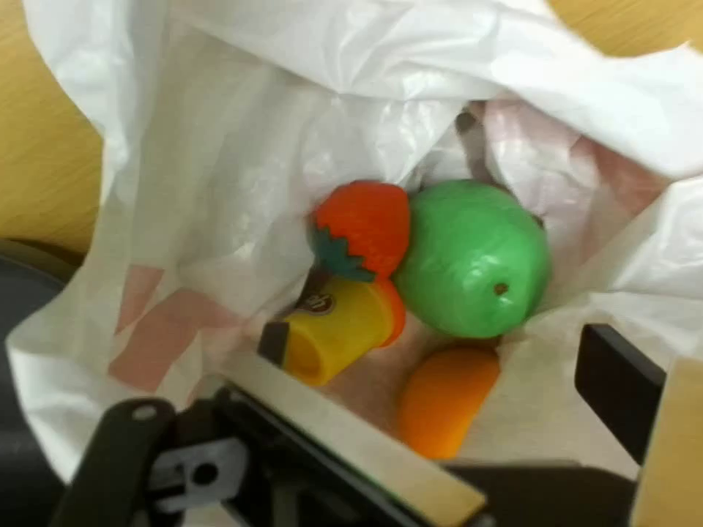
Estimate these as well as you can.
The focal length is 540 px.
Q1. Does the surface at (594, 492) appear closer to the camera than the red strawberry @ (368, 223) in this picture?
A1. Yes

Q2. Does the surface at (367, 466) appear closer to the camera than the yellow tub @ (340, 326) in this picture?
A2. Yes

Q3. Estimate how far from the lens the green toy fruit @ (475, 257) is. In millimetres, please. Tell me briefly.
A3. The green toy fruit @ (475, 257) sits 255 millimetres from the camera.

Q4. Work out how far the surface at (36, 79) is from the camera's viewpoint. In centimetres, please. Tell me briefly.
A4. The surface at (36, 79) has a depth from the camera of 24.2 centimetres.

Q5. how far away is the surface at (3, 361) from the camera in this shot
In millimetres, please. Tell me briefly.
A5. The distance from the camera to the surface at (3, 361) is 278 millimetres.

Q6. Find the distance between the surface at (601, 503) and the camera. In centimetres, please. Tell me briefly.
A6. From where the picture was taken, the surface at (601, 503) is about 8.7 centimetres away.

